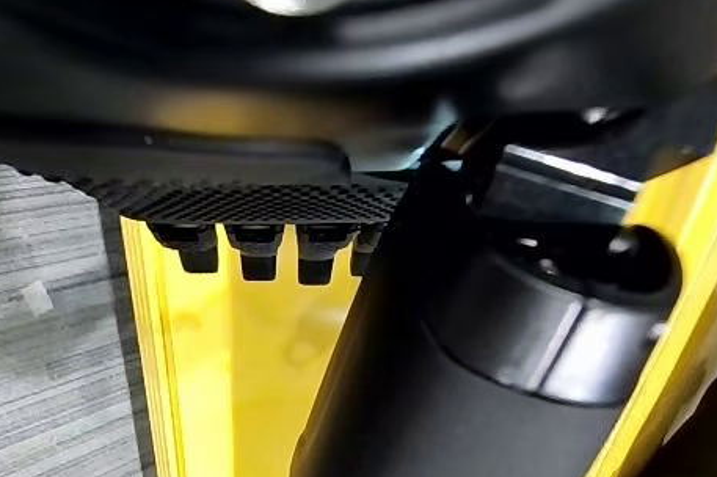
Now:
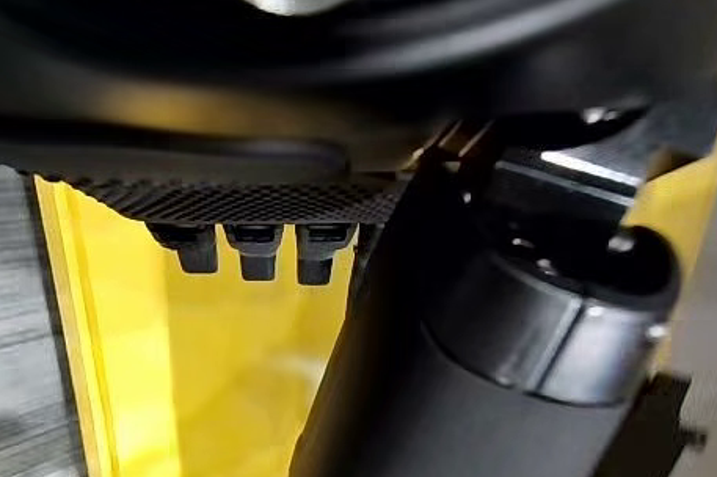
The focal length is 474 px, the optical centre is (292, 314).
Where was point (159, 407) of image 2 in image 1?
[218, 356]
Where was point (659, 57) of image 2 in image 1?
on the gripper
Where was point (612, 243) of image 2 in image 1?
on the gripper
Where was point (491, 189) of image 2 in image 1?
on the gripper
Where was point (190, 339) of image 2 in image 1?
[250, 293]
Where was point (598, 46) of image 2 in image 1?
on the gripper
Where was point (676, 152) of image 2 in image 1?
on the gripper
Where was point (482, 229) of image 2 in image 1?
on the gripper
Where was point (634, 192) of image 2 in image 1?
on the gripper
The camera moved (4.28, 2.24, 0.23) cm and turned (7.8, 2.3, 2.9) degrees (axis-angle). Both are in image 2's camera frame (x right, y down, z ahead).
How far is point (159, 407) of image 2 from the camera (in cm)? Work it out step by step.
In image 1: (218, 356)
Lens distortion: small
Without the rotation = (218, 356) rotated by (-7.8, -2.3, -2.9) degrees = (200, 427)
Parallax in x = 200 - 159 = 41 px
Pixels from centre = 200 - 292 = -92 px
Depth = (focal length * move right - pixels from centre * move ahead) / parallax = (474 * 4.28 - (-92) * 0.23) / 41 = (2028.72 - (-21.16)) / 41 = 2049.88 / 41 = 50.0 cm
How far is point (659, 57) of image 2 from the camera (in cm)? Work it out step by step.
In image 1: it moves with the camera, so can't triangulate
Depth ~ 4.4 cm
